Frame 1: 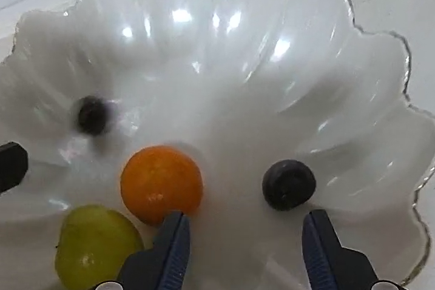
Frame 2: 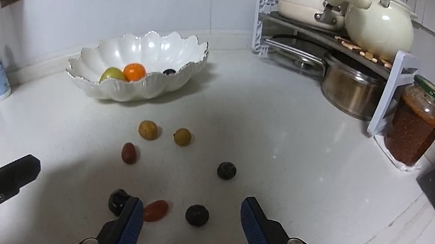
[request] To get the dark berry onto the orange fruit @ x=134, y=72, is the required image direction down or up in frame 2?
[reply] up
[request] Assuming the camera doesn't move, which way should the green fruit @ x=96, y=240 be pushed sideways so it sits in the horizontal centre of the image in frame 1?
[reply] right
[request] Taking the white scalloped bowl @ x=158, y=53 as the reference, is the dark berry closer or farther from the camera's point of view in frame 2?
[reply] closer
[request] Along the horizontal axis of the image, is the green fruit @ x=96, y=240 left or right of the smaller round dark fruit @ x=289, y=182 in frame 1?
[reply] left
